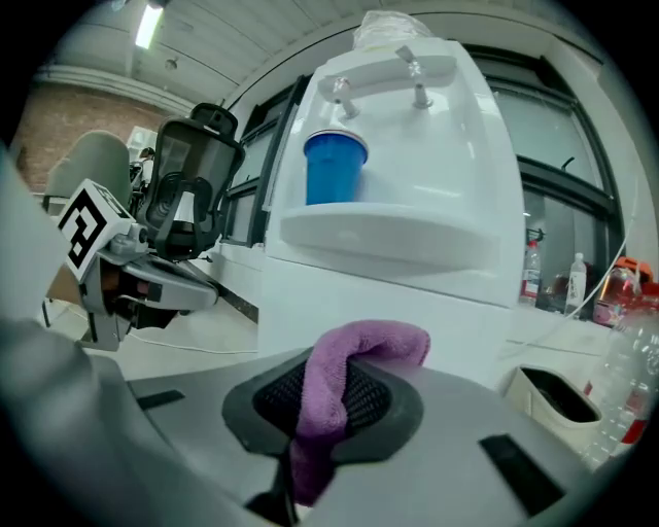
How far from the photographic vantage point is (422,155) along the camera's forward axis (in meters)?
0.136

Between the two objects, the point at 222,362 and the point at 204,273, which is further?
the point at 204,273

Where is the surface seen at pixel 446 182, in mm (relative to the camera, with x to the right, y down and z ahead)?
(117, -87, 123)

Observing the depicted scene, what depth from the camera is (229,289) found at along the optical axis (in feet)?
3.054

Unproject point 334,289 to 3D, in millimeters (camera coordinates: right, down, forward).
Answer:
(5, 21, 155)

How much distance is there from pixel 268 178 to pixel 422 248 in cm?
152.8

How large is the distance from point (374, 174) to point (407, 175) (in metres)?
0.038

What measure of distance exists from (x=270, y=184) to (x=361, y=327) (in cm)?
152.6

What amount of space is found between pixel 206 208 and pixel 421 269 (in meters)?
1.082

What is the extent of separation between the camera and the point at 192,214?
62.4 cm

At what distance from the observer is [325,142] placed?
12.3 cm

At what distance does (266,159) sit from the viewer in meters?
1.202

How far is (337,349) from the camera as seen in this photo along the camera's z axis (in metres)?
0.077

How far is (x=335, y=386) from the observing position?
0.231ft

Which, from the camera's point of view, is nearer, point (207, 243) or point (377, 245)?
point (377, 245)

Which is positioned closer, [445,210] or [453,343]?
[453,343]

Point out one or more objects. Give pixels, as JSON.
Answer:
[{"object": "dispenser", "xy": [412, 207]}, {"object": "cloth", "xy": [339, 397]}]

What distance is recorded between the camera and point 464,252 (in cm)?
9.1
